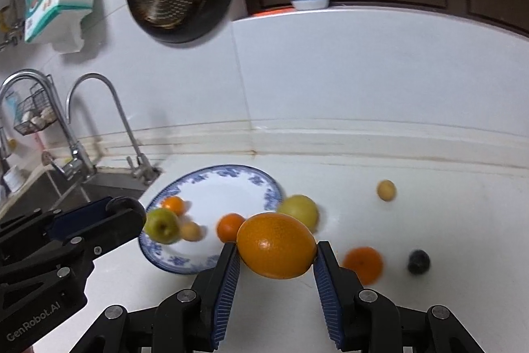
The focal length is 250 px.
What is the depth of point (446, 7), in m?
0.276
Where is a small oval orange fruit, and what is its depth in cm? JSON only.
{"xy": [228, 227], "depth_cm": 28.6}
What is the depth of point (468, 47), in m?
0.260
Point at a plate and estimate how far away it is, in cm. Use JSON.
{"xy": [214, 192], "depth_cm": 39.1}
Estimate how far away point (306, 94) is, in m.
0.394
